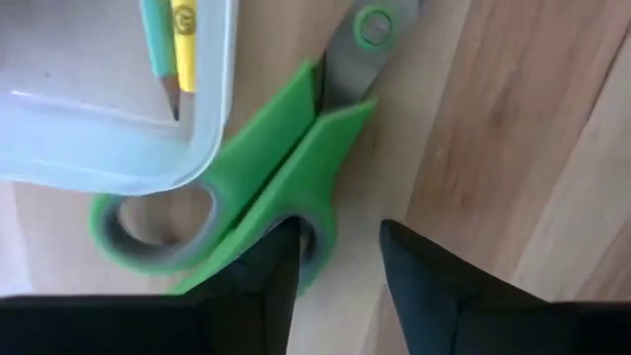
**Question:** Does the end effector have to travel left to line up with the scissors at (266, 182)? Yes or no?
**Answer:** Yes.

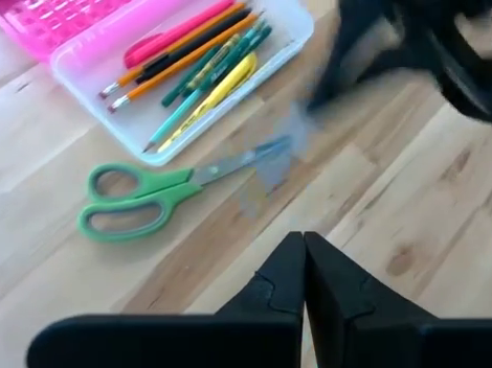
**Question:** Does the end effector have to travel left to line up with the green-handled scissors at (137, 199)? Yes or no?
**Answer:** Yes.

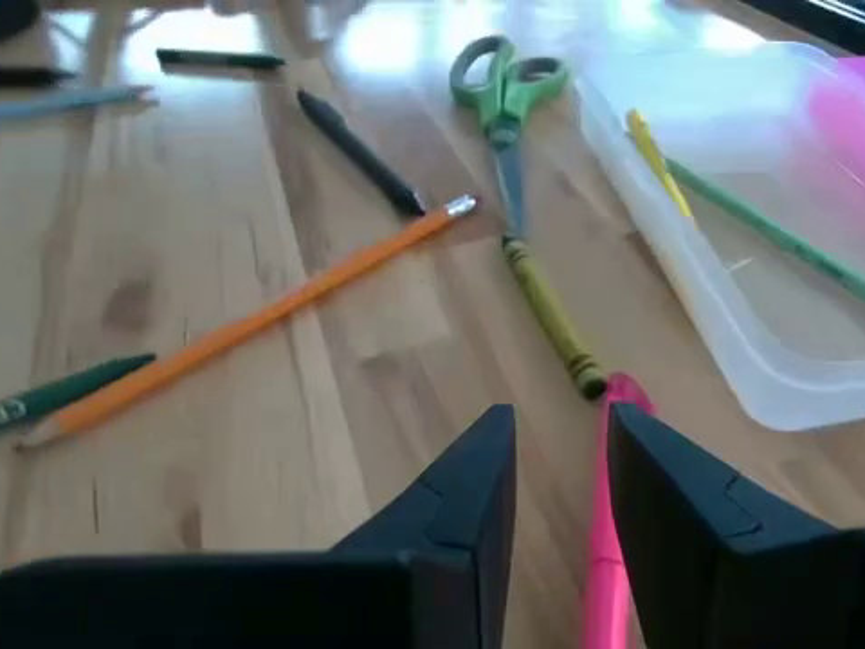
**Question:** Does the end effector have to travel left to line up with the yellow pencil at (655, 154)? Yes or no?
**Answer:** No.

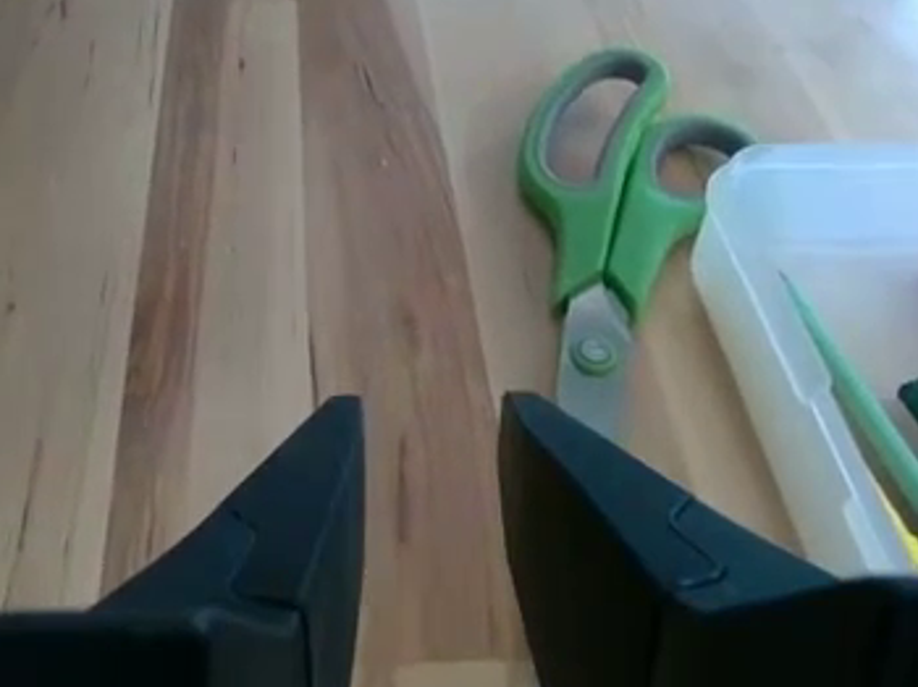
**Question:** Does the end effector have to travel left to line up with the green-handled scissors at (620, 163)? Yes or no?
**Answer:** No.

